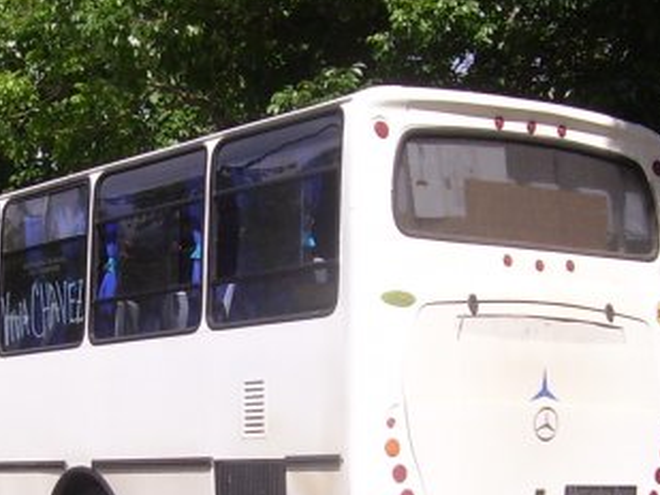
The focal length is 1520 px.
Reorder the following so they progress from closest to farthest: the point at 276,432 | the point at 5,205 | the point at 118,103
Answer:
the point at 276,432 < the point at 5,205 < the point at 118,103

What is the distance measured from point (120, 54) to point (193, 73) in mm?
855

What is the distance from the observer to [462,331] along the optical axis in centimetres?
988

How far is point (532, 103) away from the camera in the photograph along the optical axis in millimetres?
10542

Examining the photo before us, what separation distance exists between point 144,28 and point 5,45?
3.62 m

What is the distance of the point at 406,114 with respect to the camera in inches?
391

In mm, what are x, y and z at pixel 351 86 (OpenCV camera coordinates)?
(201, -1541, 14563)

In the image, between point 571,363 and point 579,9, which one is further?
point 579,9

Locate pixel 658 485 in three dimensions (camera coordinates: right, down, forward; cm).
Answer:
(228, 165, 1069)

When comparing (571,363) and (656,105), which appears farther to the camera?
(656,105)

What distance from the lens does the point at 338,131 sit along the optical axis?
9874 mm

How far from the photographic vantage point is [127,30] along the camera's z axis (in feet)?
50.7

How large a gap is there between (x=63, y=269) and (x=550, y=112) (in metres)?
4.24

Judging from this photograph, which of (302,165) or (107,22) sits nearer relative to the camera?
(302,165)

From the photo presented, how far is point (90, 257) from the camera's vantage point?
12018 millimetres

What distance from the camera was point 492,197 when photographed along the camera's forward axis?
10275 mm

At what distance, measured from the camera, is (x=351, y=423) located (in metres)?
9.47

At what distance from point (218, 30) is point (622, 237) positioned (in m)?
6.03

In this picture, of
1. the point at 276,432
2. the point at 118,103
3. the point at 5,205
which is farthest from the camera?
the point at 118,103

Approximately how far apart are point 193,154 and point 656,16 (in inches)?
209

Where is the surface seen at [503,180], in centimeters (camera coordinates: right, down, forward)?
(117, -45, 1037)

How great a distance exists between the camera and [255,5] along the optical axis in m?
15.1

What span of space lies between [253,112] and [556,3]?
3.46m
